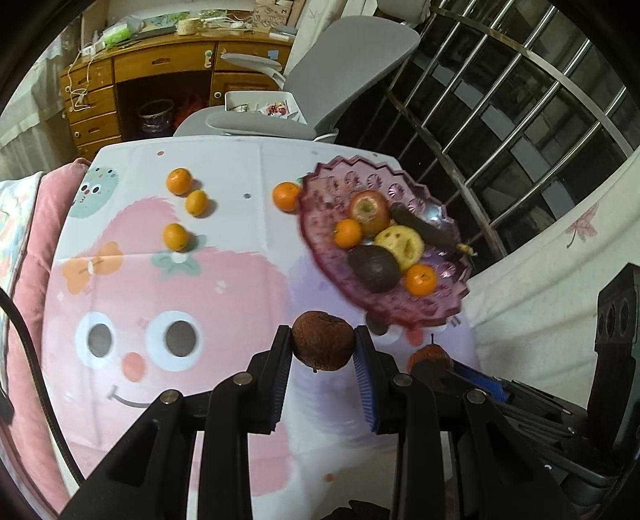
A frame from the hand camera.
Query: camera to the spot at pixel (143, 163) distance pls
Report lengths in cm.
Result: 31.6
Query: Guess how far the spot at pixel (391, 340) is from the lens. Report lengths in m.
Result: 0.315
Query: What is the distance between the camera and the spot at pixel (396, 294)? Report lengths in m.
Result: 0.318
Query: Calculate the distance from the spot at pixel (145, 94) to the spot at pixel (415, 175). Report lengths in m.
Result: 1.582
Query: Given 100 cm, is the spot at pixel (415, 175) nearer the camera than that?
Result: yes
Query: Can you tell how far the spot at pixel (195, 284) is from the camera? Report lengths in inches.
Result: 10.6
